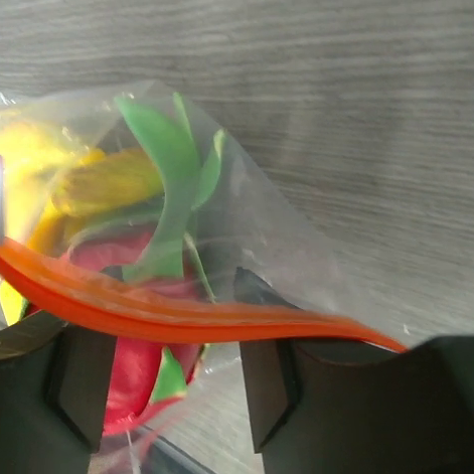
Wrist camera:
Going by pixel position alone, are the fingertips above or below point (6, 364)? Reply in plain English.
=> In the photo, the fingertips are above point (6, 364).
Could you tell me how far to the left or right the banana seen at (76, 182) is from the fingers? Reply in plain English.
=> Approximately 0.047 m to the left.
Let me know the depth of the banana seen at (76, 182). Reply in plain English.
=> It's roughly 0.183 m from the lens.
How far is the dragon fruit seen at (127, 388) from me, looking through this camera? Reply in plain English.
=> About 0.149 m from the camera.
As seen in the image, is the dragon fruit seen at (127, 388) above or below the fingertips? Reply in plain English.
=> In the image, the dragon fruit seen at (127, 388) is below the fingertips.
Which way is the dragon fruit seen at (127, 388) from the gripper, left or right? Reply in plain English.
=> Left, that's it.
